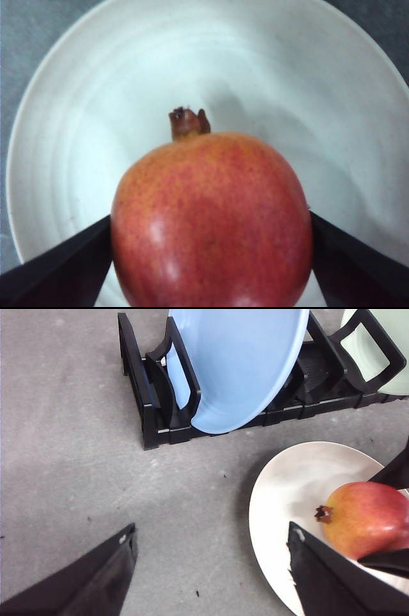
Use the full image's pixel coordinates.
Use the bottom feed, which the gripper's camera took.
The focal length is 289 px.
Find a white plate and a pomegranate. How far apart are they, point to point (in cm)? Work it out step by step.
White plate: pixel (294, 481), depth ≈ 33.7 cm
Pomegranate: pixel (366, 517), depth ≈ 24.3 cm
Offset across the image ≈ 4.1 cm
Depth offset = 33.7 − 24.3 = 9.4 cm
Total distance = √(offset across the image² + depth offset²) = √(4.1² + 9.4²) = 10.3 cm
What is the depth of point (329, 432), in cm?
39.2
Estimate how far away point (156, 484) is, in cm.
31.3
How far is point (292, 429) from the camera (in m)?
0.383
